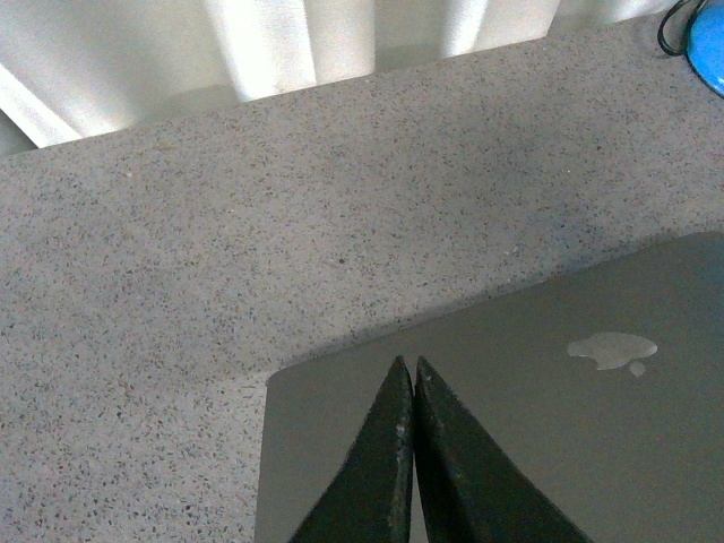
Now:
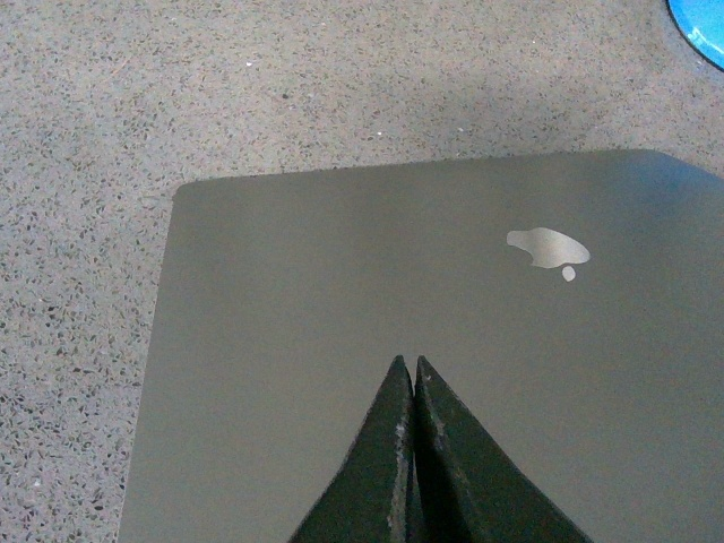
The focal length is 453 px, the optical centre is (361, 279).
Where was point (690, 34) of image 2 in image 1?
[718, 85]
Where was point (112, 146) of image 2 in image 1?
[208, 345]
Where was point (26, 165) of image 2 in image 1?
[146, 379]
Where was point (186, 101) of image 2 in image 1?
[259, 287]
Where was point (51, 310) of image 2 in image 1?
[188, 507]
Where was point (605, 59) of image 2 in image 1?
[635, 138]
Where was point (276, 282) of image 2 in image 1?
hidden
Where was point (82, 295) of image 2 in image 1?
[210, 491]
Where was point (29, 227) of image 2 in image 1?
[158, 435]
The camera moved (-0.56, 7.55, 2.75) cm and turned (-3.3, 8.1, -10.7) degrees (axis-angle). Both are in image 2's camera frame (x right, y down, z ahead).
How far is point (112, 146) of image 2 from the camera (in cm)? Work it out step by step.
Match in image 1: (208, 345)
Lens distortion: small
Corrected for the turn = (208, 345) rotated by (3.3, -8.1, 10.7) degrees = (126, 285)
Shift in y = 285 - 146 = 139 px
Pixels from centre = 285 - 279 = 6 px
Depth = (focal length · move down - pixels from centre · move ahead) / shift = (453 · 7.55 - 6 · 2.75) / 139 = (3420.15 - 16.5) / 139 = 3403.65 / 139 = 24.5 cm
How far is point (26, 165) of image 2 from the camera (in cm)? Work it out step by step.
Match in image 1: (146, 379)
Lens distortion: small
Corrected for the turn = (146, 379) rotated by (3.3, -8.1, 10.7) degrees = (50, 309)
Shift in y = 309 - 165 = 144 px
Pixels from centre = 309 - 279 = 30 px
Depth = (focal length · move down - pixels from centre · move ahead) / shift = (453 · 7.55 - 30 · 2.75) / 144 = (3420.15 - 82.5) / 144 = 3337.65 / 144 = 23.2 cm
